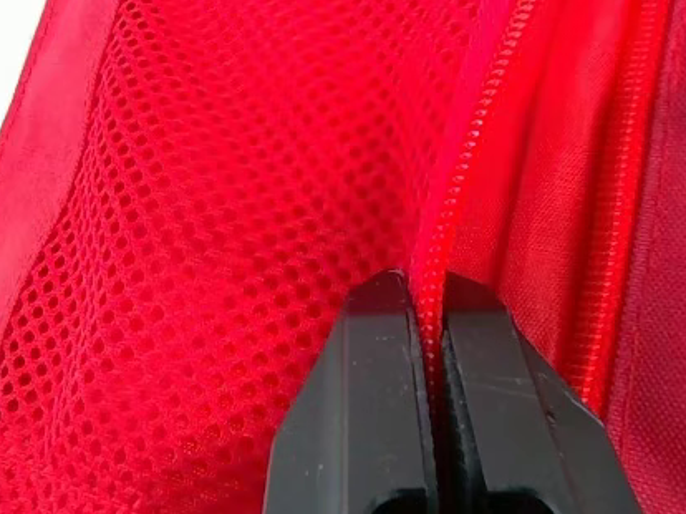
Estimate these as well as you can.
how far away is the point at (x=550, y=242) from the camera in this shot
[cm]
Approximately 9.8 cm
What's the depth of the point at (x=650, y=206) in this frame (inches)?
Approximately 3.7 in
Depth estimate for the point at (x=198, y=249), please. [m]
Approximately 0.111 m
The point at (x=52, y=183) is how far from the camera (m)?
Approximately 0.141 m
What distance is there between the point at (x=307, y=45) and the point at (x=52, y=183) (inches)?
Approximately 2.5 in
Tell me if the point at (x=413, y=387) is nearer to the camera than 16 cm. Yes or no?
Yes
